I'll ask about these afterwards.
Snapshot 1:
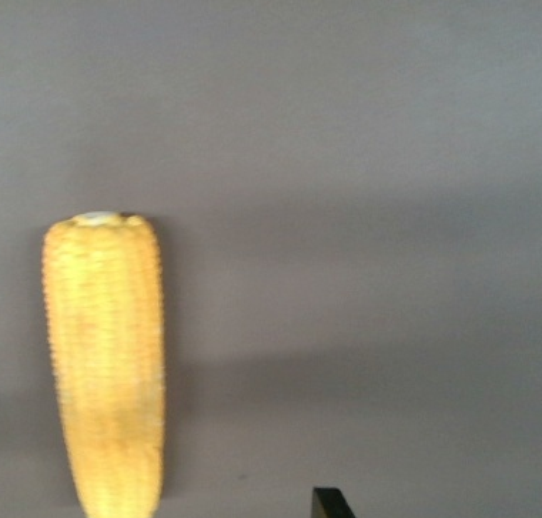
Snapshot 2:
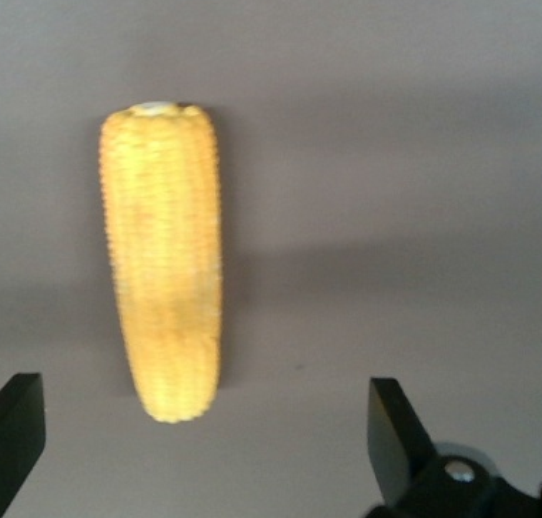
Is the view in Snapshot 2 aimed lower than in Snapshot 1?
Yes.

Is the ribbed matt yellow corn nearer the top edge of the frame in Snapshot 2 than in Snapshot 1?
Yes.

